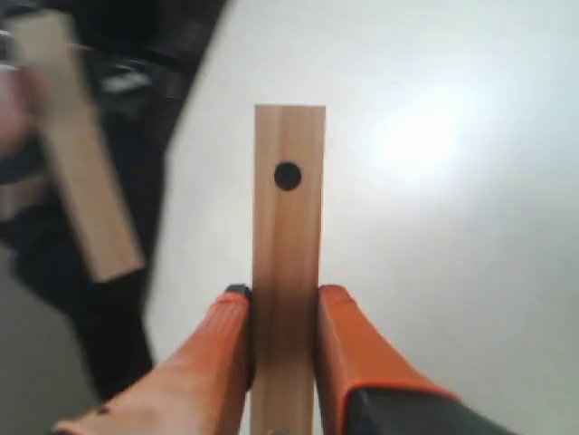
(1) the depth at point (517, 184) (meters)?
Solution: 0.242 m
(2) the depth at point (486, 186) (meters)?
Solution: 0.257 m
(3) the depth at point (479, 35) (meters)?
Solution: 0.287 m
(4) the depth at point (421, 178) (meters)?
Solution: 0.298 m
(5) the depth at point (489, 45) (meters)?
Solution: 0.278 m
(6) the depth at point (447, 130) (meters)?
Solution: 0.290 m
